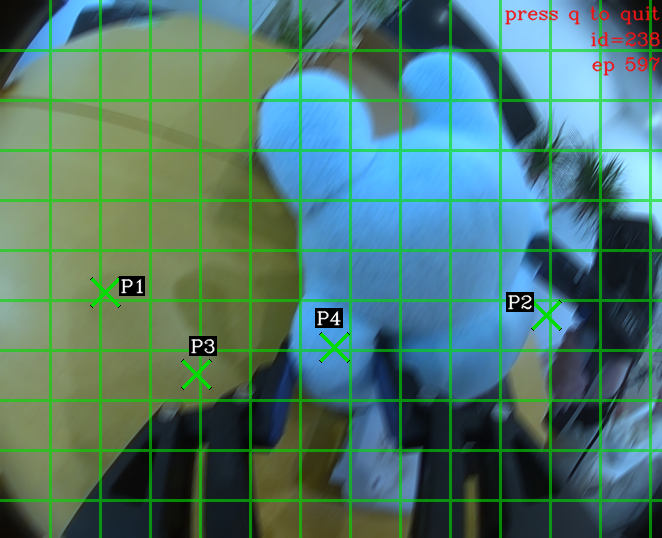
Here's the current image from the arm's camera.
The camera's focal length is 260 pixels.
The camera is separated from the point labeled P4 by 8.9 cm.
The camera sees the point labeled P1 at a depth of 9.1 cm.
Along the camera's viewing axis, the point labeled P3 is 10.7 cm out.
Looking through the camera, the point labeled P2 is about 145.3 cm away.
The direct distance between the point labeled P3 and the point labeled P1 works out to 6.1 cm.
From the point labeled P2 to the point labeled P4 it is 216.3 cm.
